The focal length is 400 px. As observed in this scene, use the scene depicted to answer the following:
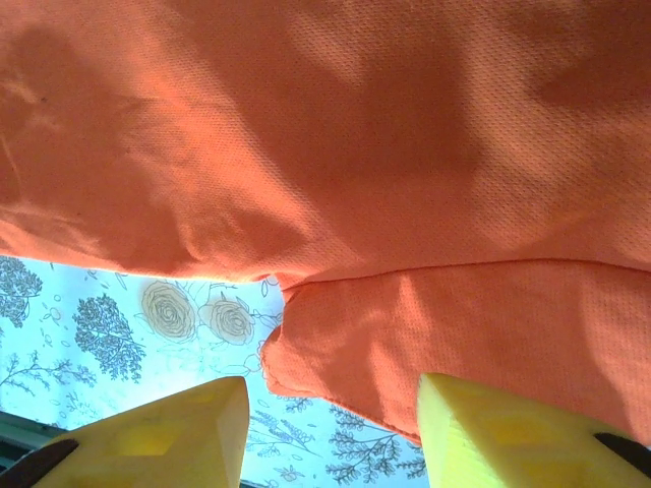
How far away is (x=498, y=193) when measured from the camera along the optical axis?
127mm

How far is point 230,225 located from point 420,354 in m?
0.096

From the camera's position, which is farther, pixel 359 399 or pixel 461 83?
pixel 359 399

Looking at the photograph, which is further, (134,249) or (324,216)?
(134,249)

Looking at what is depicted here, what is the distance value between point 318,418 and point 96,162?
174mm

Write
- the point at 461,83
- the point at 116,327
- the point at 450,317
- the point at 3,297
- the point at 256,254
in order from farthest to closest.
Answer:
1. the point at 3,297
2. the point at 116,327
3. the point at 256,254
4. the point at 450,317
5. the point at 461,83

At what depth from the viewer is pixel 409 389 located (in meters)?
0.162

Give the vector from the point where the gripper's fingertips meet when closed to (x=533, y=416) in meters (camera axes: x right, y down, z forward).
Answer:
(0.036, -0.004, -0.022)

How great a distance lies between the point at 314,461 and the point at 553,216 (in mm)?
177

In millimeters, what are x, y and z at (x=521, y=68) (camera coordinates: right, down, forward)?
(58, -53, 118)

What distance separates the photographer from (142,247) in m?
0.199

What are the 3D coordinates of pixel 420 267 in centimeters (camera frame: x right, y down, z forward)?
(3.5, 0.9, 15.2)

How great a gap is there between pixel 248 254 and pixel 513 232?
104 mm

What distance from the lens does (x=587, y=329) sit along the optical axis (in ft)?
0.446

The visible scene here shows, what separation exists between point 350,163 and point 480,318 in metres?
0.075

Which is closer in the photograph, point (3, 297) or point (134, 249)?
point (134, 249)

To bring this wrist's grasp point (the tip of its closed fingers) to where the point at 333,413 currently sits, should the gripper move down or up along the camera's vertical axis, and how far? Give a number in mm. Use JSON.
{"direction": "down", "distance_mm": 51}

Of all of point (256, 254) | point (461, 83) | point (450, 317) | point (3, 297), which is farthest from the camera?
point (3, 297)

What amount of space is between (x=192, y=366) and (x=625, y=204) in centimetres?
21.7

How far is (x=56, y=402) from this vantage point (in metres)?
0.293

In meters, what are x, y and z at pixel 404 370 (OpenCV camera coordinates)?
(0.031, 0.051, 0.160)

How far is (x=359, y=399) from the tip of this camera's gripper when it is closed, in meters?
0.086

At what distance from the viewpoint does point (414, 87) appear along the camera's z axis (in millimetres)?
131

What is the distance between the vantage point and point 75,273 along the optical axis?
0.241 m

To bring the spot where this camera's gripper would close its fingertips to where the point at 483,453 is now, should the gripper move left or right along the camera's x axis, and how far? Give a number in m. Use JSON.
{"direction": "right", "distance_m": 0.022}

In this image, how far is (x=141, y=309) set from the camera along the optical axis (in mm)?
229

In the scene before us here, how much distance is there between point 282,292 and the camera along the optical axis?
0.179m
